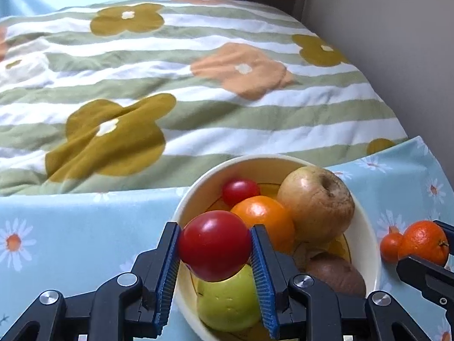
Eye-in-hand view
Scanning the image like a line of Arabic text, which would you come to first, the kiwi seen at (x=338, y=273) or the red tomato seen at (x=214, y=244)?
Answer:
The kiwi
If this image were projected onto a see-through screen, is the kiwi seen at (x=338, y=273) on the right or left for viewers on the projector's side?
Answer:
Right
